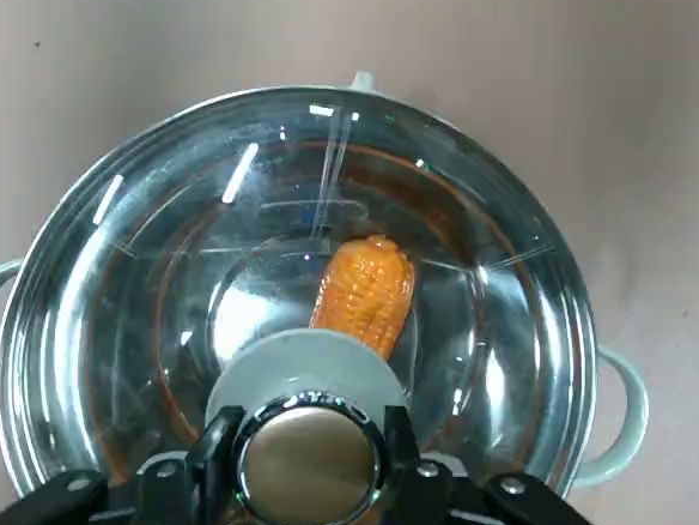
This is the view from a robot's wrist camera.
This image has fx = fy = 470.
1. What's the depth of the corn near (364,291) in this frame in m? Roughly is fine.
approx. 0.24 m
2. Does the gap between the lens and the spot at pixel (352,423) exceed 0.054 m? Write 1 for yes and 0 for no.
1
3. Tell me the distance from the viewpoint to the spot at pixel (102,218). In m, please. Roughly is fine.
approx. 0.19 m
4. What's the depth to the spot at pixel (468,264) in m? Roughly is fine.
approx. 0.23 m
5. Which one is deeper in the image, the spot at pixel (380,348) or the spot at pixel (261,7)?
the spot at pixel (261,7)
